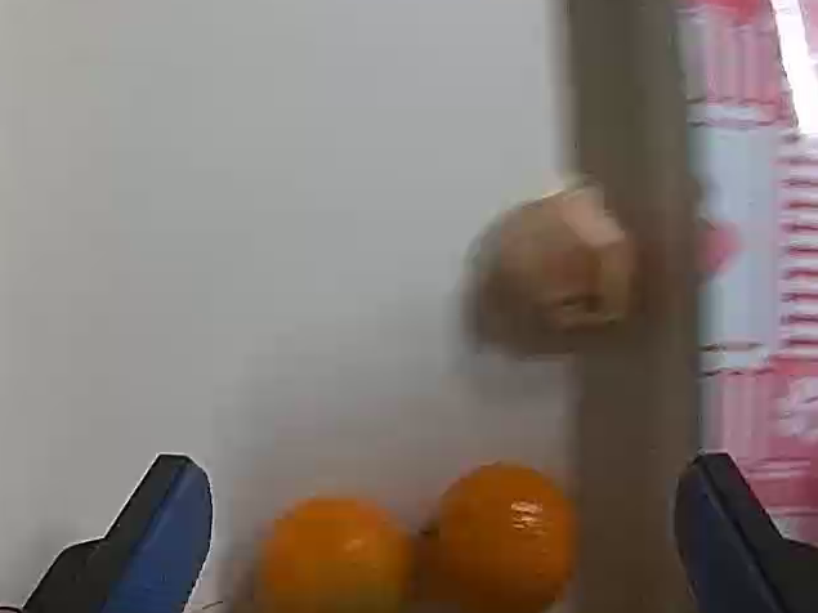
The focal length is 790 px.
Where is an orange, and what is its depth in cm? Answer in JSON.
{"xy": [499, 545], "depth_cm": 16.5}
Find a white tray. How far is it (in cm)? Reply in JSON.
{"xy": [219, 68], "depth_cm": 19.8}
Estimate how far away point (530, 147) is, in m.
0.200
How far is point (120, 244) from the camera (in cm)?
19.2
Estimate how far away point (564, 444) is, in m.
0.193
